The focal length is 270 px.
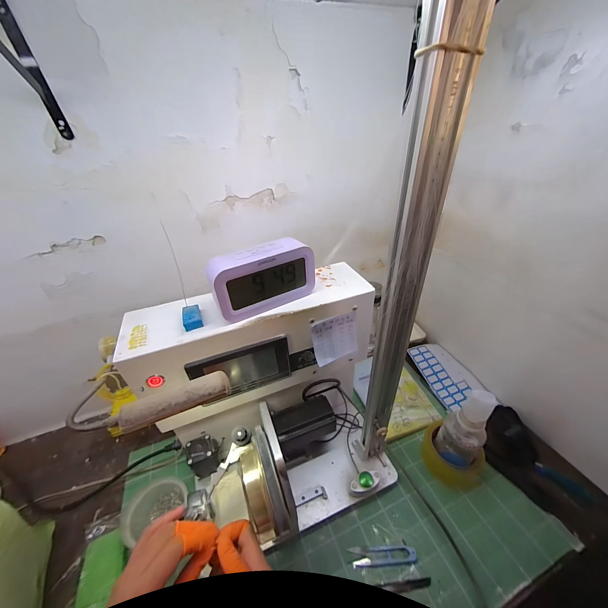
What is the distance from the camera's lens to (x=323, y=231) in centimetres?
59.6

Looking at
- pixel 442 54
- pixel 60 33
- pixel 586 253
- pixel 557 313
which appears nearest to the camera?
pixel 442 54

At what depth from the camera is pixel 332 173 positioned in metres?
0.541

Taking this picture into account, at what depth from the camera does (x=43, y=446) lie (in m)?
0.574

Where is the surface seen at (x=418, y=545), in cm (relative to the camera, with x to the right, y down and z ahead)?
(18.1, 38.1, 41.8)

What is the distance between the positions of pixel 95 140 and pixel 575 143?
0.726 metres

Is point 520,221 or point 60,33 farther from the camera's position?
point 520,221

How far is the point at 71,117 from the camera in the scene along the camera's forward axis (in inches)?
14.88

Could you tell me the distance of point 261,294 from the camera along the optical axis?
350mm

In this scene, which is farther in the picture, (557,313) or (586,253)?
(557,313)

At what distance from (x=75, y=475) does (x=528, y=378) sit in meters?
0.922

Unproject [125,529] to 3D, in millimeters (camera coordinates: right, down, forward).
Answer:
(-278, 352, 414)

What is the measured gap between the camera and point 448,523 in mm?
432

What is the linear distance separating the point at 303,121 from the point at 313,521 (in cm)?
68.8

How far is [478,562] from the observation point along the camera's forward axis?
15.67 inches

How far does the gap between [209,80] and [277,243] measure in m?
0.293

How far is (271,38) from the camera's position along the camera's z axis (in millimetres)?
409

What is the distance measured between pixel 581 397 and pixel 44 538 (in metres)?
0.900

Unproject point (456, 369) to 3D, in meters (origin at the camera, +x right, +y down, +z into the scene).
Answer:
(0.382, 0.163, 0.665)

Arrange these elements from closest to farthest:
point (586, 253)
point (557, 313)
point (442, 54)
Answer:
point (442, 54)
point (586, 253)
point (557, 313)

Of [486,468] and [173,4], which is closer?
[173,4]

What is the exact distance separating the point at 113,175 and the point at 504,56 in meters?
0.674

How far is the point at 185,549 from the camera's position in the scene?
10.85 inches
